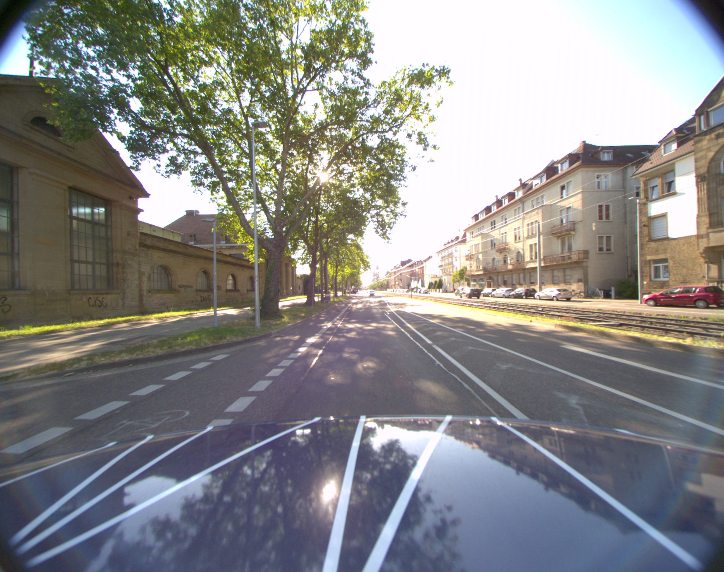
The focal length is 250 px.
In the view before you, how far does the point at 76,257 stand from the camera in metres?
13.1

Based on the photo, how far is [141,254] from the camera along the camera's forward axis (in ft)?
55.0

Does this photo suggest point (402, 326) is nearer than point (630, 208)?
Yes

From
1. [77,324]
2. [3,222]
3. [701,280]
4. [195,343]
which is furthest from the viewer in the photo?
[701,280]

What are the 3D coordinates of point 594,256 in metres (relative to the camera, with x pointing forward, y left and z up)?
(29.75, -27.06, 3.75)

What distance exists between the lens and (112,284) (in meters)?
15.0

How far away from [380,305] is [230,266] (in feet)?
56.5

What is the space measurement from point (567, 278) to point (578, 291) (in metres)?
2.47

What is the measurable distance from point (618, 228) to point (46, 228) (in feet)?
157

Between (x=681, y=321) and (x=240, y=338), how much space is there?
18990 millimetres

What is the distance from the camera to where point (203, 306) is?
23.2 metres

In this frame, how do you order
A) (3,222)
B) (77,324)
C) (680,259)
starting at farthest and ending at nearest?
(680,259) > (77,324) > (3,222)

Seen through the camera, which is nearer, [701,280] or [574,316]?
[574,316]

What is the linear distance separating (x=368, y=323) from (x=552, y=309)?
1429cm

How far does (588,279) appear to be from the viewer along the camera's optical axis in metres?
29.8

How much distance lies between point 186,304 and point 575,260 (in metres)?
41.1

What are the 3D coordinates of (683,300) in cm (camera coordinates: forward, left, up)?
(1724, -2167, -79)

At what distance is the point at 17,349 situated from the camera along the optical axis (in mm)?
7254

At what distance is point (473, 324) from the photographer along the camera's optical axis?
1170 centimetres

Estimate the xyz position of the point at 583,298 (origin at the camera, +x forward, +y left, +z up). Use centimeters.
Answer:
(2952, -2562, -114)

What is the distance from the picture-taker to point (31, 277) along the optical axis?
11025 millimetres

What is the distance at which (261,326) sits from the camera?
473 inches

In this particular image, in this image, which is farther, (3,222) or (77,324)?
(77,324)
